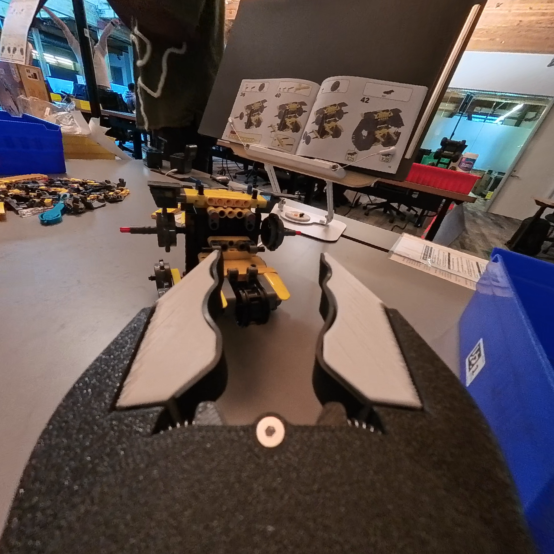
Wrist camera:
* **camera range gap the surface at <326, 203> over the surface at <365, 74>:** 3552 millimetres
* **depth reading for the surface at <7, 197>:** 406 millimetres
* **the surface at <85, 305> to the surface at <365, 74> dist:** 510 millimetres
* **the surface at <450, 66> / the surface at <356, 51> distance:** 144 millimetres
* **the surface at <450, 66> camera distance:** 353 millimetres
